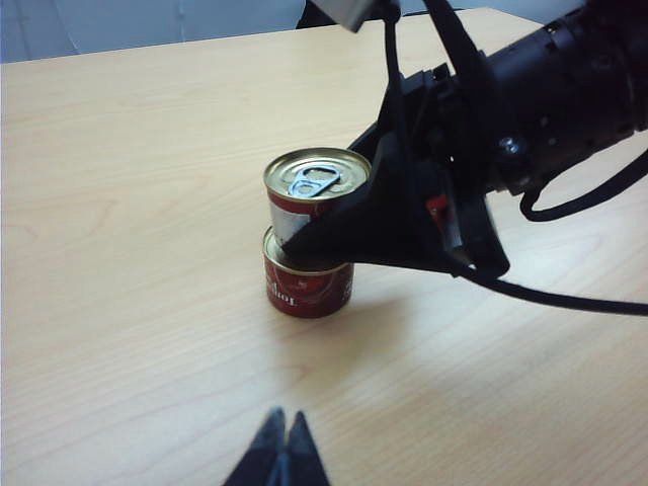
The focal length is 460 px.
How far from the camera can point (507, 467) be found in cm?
20.5

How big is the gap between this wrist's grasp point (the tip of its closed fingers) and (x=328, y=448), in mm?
127

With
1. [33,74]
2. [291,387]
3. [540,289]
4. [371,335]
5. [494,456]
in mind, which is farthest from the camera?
[33,74]

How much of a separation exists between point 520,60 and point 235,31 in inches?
78.73

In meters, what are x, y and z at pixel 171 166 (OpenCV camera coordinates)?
(-0.140, -0.068, 0.401)

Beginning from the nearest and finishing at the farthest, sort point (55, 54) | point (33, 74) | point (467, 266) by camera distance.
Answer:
point (467, 266) < point (33, 74) < point (55, 54)

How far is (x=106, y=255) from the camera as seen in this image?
30.7cm

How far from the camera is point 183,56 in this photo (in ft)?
2.084

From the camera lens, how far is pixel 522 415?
22.5cm

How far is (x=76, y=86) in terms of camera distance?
53.6 cm

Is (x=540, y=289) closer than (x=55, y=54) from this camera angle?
Yes

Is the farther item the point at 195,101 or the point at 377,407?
the point at 195,101

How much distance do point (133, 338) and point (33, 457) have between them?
0.231 ft

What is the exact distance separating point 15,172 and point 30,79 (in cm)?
23.5

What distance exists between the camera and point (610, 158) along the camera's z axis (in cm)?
43.9

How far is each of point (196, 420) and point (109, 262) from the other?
0.451ft

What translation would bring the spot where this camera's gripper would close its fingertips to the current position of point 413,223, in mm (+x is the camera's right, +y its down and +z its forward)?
(43, -47, 99)

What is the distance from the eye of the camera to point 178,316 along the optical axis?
268 millimetres

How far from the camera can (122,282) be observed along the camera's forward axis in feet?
0.944

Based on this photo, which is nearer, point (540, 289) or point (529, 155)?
point (529, 155)

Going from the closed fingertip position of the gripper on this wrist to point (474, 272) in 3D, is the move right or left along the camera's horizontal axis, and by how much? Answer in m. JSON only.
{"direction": "right", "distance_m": 0.066}

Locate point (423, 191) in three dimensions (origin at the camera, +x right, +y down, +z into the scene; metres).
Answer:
(0.037, -0.021, 0.186)

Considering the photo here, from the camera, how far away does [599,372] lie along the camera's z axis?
9.71 inches

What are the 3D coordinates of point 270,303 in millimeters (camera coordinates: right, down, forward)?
(-37, 36, 278)

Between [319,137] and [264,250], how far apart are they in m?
0.227

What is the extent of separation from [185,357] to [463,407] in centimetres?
14.5

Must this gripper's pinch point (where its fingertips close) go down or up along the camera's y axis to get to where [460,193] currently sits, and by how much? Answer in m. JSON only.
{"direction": "up", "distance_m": 0.059}
